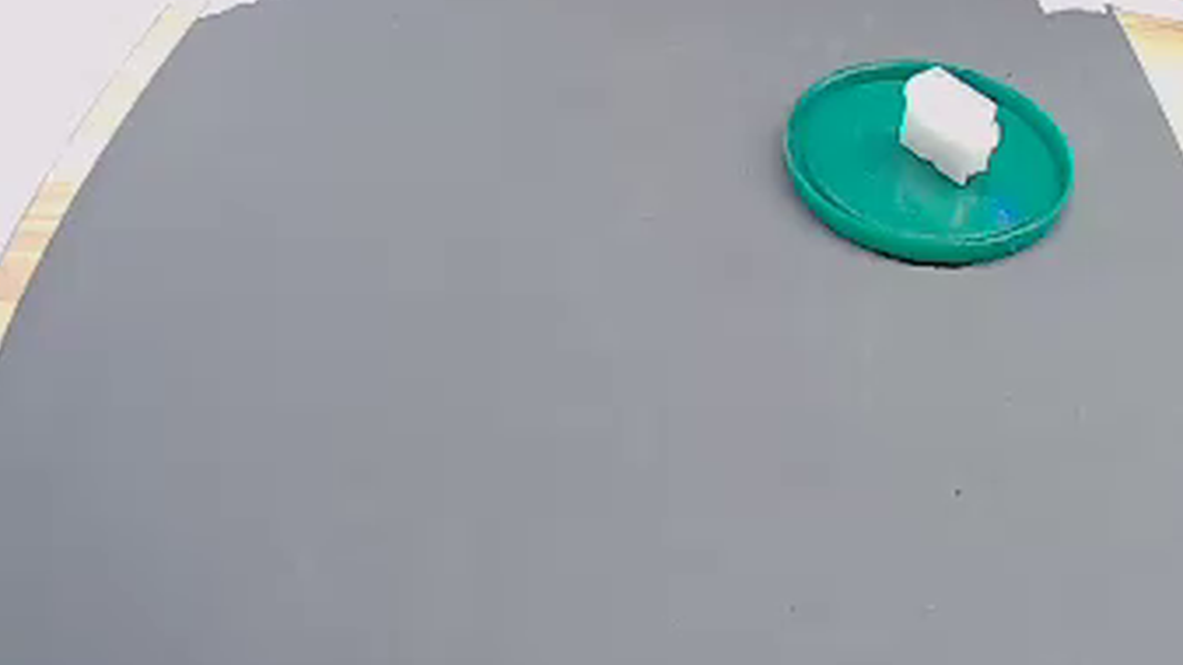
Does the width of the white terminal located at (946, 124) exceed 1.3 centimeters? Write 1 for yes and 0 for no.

1

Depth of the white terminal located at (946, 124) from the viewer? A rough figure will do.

The white terminal located at (946, 124) sits about 28 centimeters away.

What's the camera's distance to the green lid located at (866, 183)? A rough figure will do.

28 centimeters.

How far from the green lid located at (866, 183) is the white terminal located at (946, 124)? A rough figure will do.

I get 3 centimeters.

